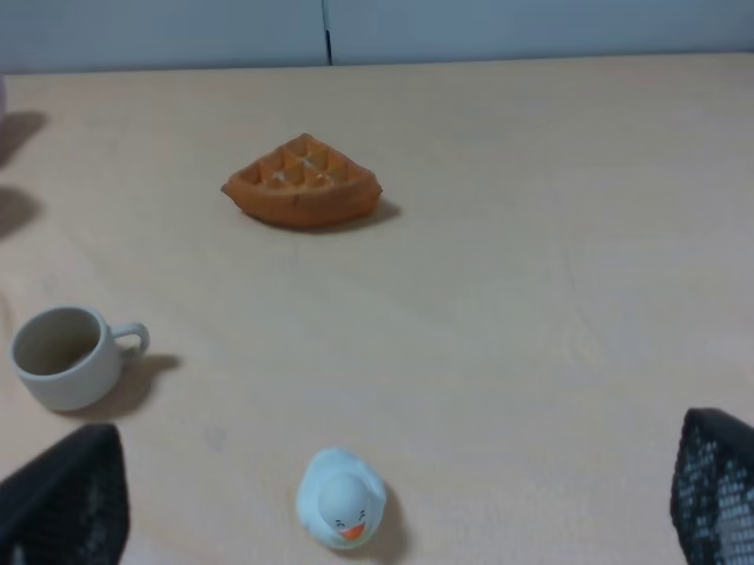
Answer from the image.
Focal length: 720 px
The distance between the lens and the waffle is 50.3 cm.
The lateral shift required before the jaws line up with the waffle is 4.3 cm to the left.
